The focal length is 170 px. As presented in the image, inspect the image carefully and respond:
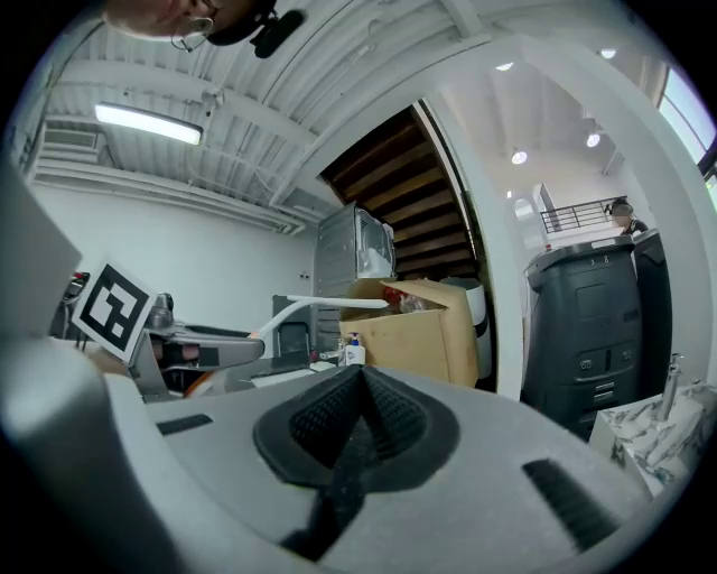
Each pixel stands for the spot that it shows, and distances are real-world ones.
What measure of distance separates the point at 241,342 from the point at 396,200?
203.9 centimetres

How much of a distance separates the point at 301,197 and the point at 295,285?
58.36 inches

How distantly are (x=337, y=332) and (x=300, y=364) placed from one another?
0.404 meters

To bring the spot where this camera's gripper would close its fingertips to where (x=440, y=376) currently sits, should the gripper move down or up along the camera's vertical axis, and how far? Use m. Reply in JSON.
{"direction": "down", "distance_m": 0.248}

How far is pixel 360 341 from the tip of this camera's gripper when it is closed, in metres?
0.619

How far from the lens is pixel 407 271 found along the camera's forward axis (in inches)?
103.00

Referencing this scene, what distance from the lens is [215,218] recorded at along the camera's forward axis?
6.781 feet

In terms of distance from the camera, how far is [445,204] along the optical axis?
164.7 centimetres

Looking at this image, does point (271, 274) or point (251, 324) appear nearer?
point (251, 324)

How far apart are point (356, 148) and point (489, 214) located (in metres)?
1.679

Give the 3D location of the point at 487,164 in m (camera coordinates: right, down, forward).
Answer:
(0.632, -0.590, 0.620)

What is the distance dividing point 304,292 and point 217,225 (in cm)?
183.1

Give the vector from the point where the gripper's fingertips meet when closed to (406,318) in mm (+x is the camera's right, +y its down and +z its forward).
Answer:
(162, 72, 457)

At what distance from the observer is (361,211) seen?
130.7 cm

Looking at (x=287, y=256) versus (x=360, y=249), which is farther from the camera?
(x=287, y=256)

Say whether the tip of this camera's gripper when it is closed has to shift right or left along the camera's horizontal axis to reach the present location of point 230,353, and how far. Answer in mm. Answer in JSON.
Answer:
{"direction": "left", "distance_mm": 131}

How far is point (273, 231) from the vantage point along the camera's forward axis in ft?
8.931

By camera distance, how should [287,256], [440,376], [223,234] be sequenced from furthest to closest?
[287,256]
[223,234]
[440,376]

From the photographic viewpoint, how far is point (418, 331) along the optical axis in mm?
532

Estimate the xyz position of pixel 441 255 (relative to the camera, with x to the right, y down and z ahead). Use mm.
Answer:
(1133, -386, 2222)

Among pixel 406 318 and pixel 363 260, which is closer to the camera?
pixel 406 318

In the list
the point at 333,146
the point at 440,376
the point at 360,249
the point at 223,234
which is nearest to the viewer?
the point at 440,376

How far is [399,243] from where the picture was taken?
2.368 metres

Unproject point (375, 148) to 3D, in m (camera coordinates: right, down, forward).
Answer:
(0.149, -1.349, 1.438)

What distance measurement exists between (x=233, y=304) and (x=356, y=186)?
2362 millimetres

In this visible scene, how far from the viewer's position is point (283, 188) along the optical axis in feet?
5.944

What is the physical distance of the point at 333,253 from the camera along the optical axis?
4.485 ft
